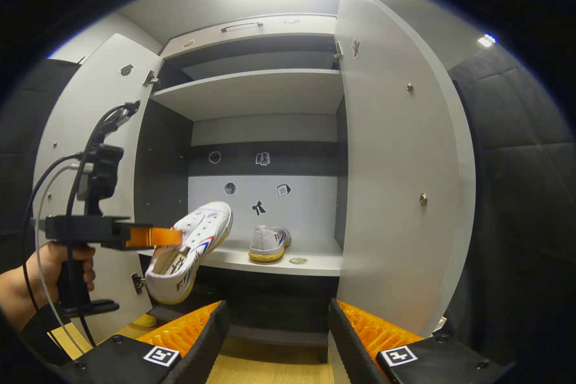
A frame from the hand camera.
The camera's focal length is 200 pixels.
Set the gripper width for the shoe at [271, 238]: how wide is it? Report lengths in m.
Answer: Approx. 0.073 m
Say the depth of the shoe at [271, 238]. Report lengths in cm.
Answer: Approx. 39.5 cm
